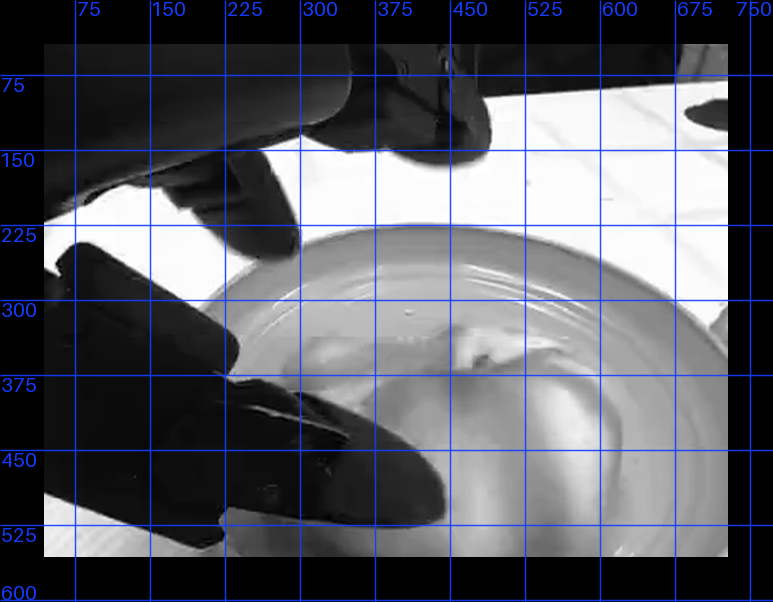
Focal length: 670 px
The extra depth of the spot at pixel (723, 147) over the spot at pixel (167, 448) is 0.366 m.
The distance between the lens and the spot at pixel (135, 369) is 0.089 m.
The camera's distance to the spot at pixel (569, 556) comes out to 0.161 m.
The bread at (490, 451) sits 0.157 m from the camera.
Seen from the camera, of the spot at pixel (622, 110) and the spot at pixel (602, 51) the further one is the spot at pixel (602, 51).
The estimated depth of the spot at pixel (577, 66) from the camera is 0.794 m.
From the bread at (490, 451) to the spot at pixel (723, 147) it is 0.392 m.
